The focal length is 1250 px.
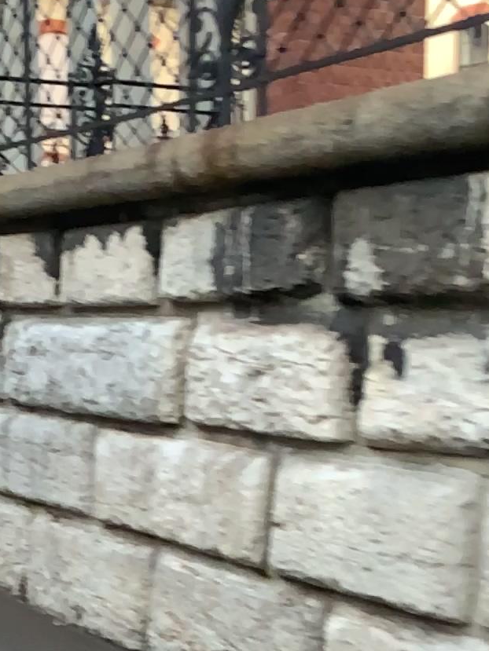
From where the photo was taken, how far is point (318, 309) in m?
3.98

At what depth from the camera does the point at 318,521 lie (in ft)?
12.7

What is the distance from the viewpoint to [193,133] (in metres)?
4.52

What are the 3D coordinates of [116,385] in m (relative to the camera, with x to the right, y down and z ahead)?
(-0.50, 0.23, 4.87)

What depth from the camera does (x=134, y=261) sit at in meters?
4.86

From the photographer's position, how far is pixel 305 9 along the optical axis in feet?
14.2

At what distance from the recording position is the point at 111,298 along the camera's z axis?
4948 mm

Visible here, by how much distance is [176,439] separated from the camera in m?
4.55

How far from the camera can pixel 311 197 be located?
405cm

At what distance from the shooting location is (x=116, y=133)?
498cm
